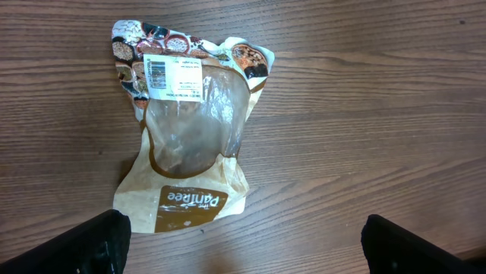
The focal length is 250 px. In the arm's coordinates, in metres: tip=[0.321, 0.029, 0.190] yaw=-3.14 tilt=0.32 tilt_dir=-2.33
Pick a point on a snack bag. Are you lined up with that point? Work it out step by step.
Snack bag: at (193, 80)
Spot straight below the gripper: (208, 136)
Error right in the image ≈ -0.013 m
Error up in the image ≈ 0.054 m
Image right, in the arm's axes = (cos(yaw), sin(yaw)) = (cos(-3.14), sin(-3.14)) = (-1.000, -0.002)
Image up, in the arm's axes = (-sin(yaw), cos(yaw)) = (0.002, -1.000)
Move = error right × image right + error up × image up = -0.013 × (-1.000, -0.002) + 0.054 × (0.002, -1.000) = (0.013, -0.054) m
Goal = tip + move = (0.321, 0.029) + (0.013, -0.054) = (0.334, -0.025) m
Distance to move = √(0.013² + (-0.054)²) = 0.056 m
Lined up (within 0.02 m)? 0.056 ≥ 0.02, so no
